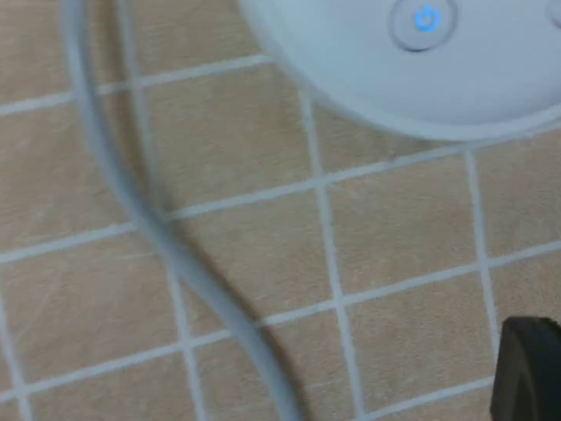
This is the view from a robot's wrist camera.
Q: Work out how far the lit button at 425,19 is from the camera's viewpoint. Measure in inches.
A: About 7.8 inches
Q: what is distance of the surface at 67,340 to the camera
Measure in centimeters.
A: About 22.2 centimeters
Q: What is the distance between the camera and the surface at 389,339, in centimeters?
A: About 23.9 centimeters
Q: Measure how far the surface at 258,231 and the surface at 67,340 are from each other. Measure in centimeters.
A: About 6.8 centimeters
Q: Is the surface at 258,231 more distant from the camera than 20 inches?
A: No
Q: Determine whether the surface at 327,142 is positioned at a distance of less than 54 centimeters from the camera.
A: Yes
